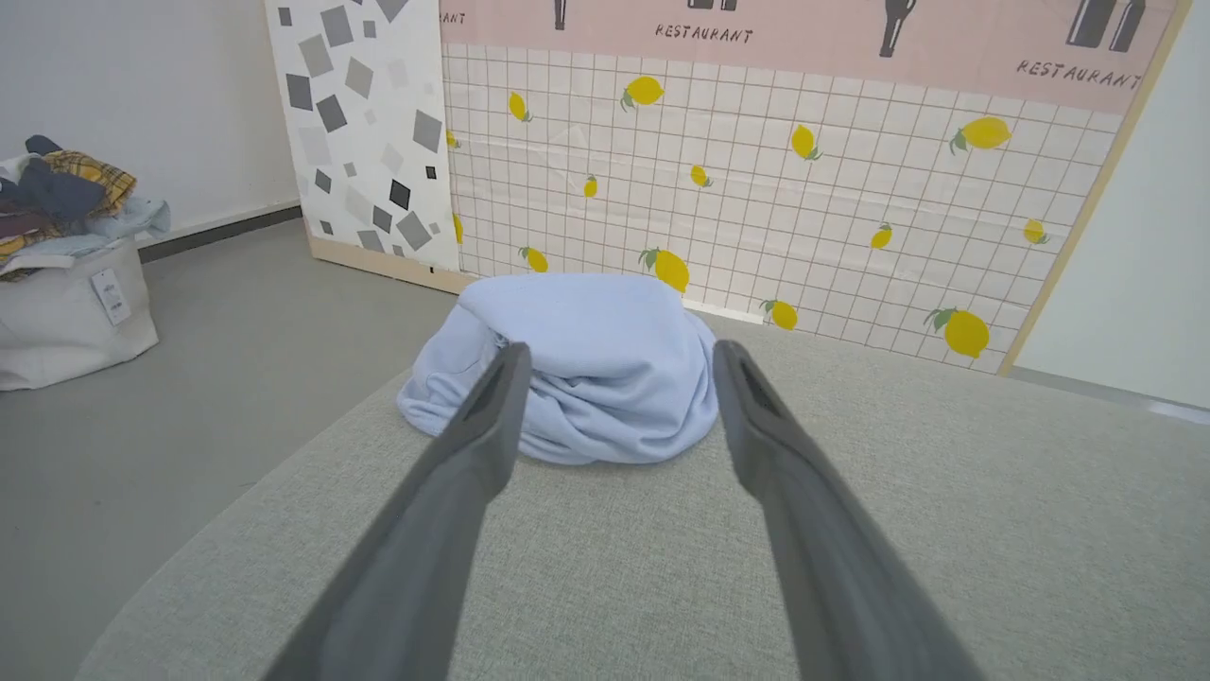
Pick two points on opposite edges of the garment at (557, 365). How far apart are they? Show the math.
Physical span ~ 13.4 cm
Edges: (557, 274), (557, 462)
Span in pixels = 462 - 274 = 188 px
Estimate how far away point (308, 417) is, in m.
0.888
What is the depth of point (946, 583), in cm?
23.9
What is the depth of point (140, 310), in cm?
101.9
